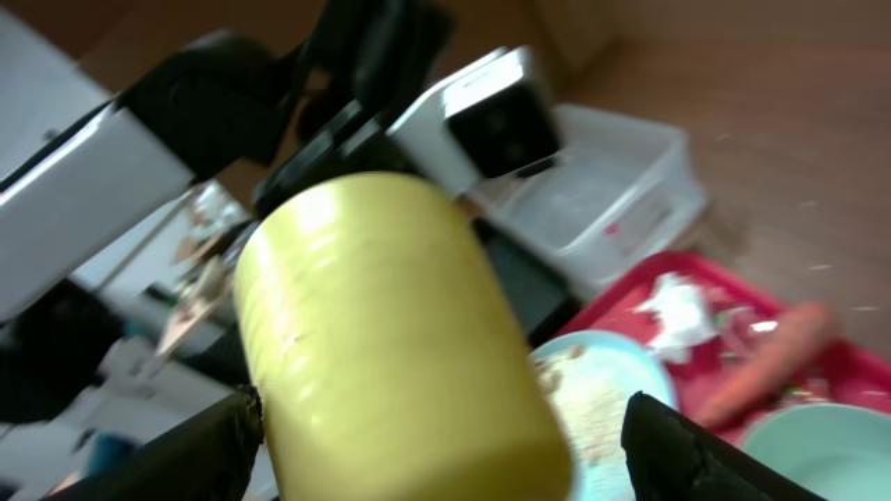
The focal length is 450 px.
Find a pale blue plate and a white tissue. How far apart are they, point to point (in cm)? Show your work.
Pale blue plate: pixel (617, 359), depth ~ 45.7 cm
White tissue: pixel (678, 305), depth ~ 41.9 cm
Offset in the image plane ~ 7.3 cm
Depth offset = 45.7 - 41.9 = 3.8 cm
Distance = sqrt(offset in the image plane**2 + depth offset**2) = sqrt(7.3**2 + 3.8**2) = 8.2 cm
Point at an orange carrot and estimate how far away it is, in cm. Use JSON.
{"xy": [794, 345], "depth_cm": 33.7}
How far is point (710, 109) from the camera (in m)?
0.607
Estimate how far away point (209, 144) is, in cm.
24.3
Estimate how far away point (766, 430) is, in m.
0.310
